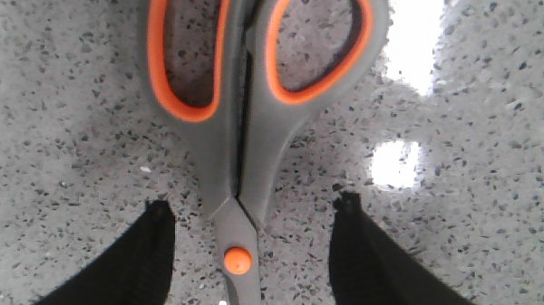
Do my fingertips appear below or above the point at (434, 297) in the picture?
Above.
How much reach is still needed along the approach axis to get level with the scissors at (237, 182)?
4.3 cm.
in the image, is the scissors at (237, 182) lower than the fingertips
No.
